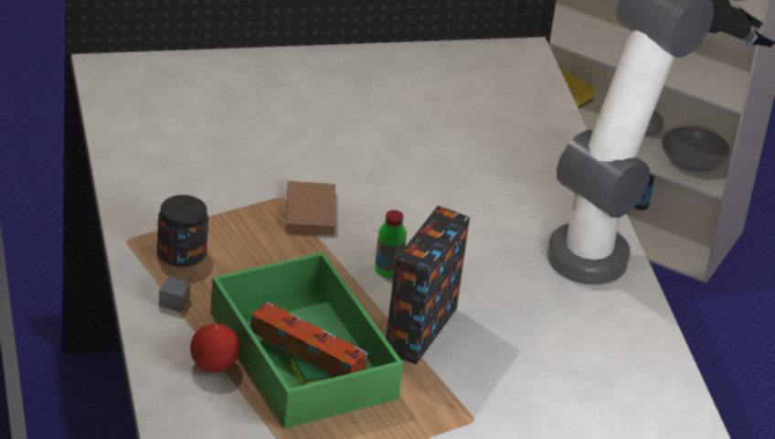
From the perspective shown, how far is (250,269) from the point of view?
384.8 cm

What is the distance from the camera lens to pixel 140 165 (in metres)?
4.172

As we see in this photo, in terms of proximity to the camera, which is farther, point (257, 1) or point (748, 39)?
point (257, 1)

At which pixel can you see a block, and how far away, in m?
(175, 294), 3.844 m

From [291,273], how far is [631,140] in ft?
1.983

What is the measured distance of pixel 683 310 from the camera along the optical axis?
17.013 ft

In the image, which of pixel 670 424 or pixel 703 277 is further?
pixel 703 277

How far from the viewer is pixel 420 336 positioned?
377.7 centimetres

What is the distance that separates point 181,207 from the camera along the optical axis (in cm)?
392.6

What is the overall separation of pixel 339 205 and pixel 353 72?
422 mm

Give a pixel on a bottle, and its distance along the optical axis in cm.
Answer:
[389,243], 394.0 cm

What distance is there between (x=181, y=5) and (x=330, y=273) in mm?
787

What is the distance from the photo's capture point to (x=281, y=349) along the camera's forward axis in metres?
3.805

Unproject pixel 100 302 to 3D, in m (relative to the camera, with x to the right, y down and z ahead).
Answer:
(-0.588, 0.170, 4.816)

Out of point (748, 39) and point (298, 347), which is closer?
point (298, 347)

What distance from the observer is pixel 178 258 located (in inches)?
154.97

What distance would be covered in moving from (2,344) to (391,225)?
844 millimetres

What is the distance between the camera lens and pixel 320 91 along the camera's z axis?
14.463 ft

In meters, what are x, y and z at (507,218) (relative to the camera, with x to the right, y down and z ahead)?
(0.213, -0.002, 4.149)
